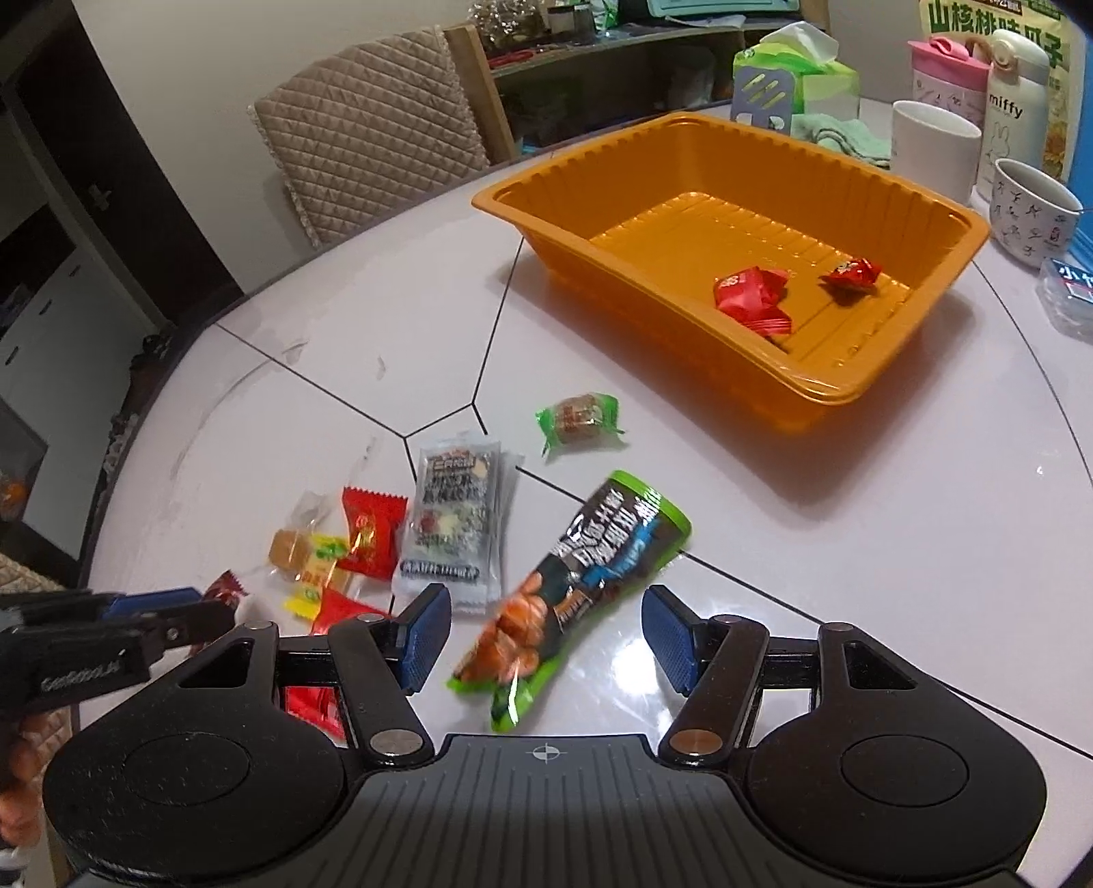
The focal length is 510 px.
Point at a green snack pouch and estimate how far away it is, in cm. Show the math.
Pixel: (628, 531)
Endpoints: (479, 690), (661, 496)
Apparent size = √((661 − 479)² + (690 − 496)²) = 266 px
Actual size ≈ 10.6 cm
Distance = focal length × actual size / apparent size = 510 × 10.6 / 266 = 20.3 cm
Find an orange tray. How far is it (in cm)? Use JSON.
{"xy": [639, 217], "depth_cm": 36.3}
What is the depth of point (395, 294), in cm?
39.1
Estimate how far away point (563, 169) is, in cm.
32.0
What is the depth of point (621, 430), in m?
0.25
